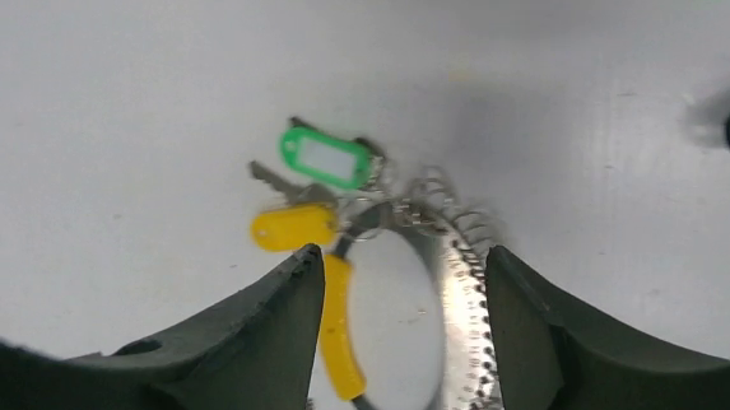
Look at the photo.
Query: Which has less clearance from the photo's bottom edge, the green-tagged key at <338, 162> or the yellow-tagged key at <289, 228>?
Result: the yellow-tagged key
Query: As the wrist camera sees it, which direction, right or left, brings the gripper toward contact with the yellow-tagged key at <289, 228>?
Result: left
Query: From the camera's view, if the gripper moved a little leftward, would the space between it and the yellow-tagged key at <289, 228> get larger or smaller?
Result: smaller
